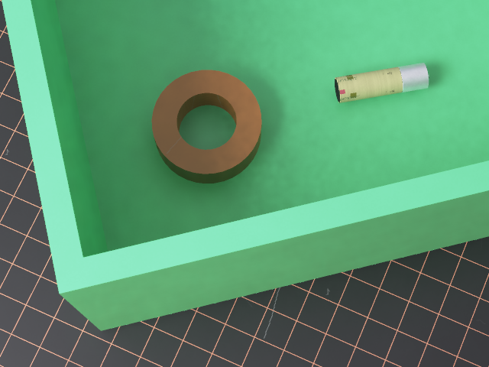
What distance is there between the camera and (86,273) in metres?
0.411

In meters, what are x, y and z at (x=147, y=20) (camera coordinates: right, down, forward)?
(-0.055, -0.093, 0.569)

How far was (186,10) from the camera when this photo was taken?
570 millimetres

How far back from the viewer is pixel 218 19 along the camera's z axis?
0.569 meters

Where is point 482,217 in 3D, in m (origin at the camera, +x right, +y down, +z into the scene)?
(0.114, 0.016, 0.478)

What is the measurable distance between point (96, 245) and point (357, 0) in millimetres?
212

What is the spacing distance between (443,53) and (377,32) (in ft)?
0.127

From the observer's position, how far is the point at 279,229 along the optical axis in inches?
16.37

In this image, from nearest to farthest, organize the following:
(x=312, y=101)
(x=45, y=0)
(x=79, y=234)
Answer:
(x=79, y=234) < (x=45, y=0) < (x=312, y=101)

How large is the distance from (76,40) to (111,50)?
0.021 m

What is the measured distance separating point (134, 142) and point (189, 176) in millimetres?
39

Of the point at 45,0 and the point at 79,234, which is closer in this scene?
the point at 79,234

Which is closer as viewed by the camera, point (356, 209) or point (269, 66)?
point (356, 209)

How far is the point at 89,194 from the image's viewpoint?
19.76 inches

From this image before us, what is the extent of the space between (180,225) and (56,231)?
128 mm

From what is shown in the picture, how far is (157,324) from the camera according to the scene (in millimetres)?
527

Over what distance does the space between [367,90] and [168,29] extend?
0.390 ft

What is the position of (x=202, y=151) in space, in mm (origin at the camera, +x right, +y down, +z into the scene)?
(-22, -17, 528)

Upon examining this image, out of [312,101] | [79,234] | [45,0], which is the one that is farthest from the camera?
[312,101]

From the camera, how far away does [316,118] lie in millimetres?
552

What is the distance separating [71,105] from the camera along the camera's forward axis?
520 mm

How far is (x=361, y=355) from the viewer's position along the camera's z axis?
0.522 metres
